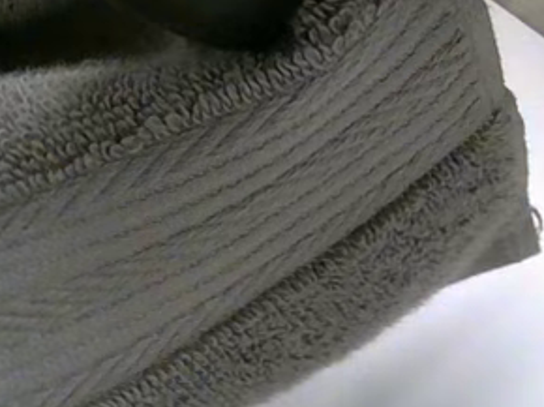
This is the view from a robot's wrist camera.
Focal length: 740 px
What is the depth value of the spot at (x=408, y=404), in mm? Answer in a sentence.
In this image, the depth of the spot at (x=408, y=404) is roughly 334 mm.

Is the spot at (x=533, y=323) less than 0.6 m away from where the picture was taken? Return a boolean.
true

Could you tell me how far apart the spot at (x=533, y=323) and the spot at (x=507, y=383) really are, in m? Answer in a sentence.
The vector from the spot at (x=533, y=323) to the spot at (x=507, y=383) has a length of 0.041 m.

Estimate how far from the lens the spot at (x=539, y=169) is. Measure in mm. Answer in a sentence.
Seen from the camera, the spot at (x=539, y=169) lies at a depth of 485 mm.

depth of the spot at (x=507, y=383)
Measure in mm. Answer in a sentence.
Relative to the camera, the spot at (x=507, y=383) sits at a depth of 351 mm.

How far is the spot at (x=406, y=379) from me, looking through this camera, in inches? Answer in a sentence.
In camera coordinates, the spot at (x=406, y=379) has a depth of 13.5 in.

